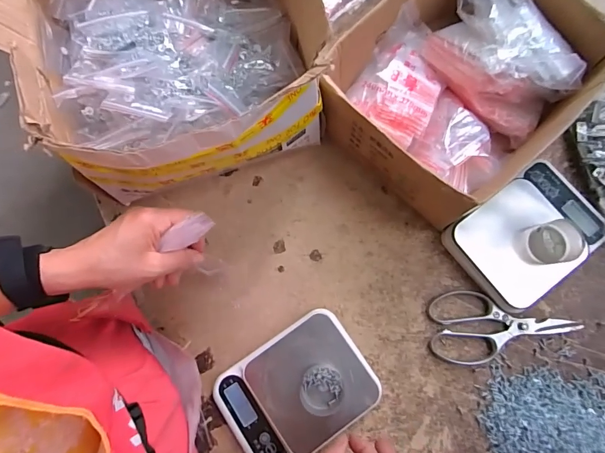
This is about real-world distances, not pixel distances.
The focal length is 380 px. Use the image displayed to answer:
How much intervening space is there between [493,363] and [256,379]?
0.321 meters

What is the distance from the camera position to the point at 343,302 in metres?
0.540

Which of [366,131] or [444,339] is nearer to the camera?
[366,131]

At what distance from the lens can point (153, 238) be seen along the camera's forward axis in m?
0.377

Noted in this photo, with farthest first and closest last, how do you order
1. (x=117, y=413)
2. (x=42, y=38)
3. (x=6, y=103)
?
(x=6, y=103), (x=42, y=38), (x=117, y=413)

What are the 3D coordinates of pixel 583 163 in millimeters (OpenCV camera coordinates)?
(418, -93, 568)

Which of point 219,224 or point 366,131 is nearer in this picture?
point 366,131

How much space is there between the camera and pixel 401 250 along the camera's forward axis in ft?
1.816

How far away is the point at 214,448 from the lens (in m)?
0.506

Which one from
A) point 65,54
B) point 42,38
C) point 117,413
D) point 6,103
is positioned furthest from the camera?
point 6,103

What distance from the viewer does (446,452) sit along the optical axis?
1.636ft

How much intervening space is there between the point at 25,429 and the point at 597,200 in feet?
2.301

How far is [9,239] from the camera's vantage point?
0.342m

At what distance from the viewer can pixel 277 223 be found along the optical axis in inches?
22.42

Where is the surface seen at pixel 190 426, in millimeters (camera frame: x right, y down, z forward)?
(-135, 242, 461)

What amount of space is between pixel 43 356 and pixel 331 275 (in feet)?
1.209

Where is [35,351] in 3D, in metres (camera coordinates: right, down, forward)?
(-0.173, 0.081, 0.247)

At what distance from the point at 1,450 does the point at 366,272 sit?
0.428 m

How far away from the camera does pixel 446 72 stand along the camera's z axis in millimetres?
554

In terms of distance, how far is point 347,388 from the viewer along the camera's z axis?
0.481m

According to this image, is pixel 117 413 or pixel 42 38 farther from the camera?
pixel 42 38

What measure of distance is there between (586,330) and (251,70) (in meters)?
0.576

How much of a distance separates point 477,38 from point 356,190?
0.889ft
